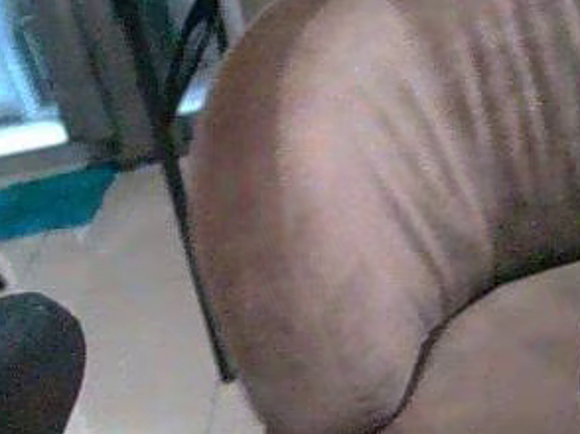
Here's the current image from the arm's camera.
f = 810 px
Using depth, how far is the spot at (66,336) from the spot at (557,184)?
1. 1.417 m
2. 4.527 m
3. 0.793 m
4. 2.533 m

3. 0.793 m

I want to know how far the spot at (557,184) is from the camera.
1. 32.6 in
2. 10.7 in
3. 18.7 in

1. 32.6 in

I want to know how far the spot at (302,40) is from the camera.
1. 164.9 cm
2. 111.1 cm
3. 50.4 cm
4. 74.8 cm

4. 74.8 cm

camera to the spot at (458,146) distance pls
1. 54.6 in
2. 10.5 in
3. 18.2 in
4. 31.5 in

4. 31.5 in

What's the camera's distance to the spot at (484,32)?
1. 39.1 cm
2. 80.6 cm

2. 80.6 cm

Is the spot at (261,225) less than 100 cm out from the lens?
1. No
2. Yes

2. Yes

